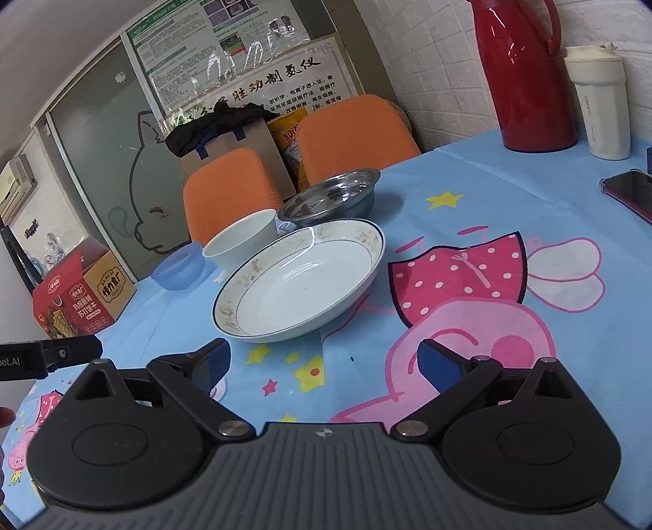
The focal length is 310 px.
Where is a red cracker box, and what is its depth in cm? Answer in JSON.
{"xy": [87, 291], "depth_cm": 42.7}
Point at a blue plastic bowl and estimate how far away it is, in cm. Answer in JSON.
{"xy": [182, 267], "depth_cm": 41.4}
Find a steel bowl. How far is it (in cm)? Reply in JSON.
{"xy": [327, 194], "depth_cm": 43.0}
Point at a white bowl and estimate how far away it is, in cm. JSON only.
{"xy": [311, 274], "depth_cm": 31.1}
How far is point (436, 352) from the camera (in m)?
0.108
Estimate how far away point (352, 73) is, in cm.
118.5
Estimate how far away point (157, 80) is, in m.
1.113
